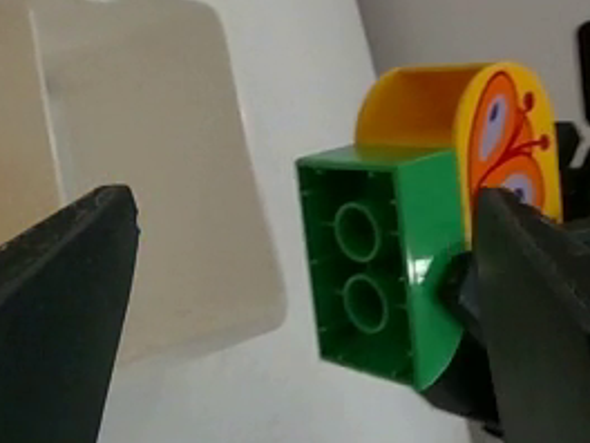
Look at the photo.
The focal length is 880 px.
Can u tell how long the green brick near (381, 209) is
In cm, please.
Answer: 4.8
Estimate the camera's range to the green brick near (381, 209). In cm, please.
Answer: 18.3
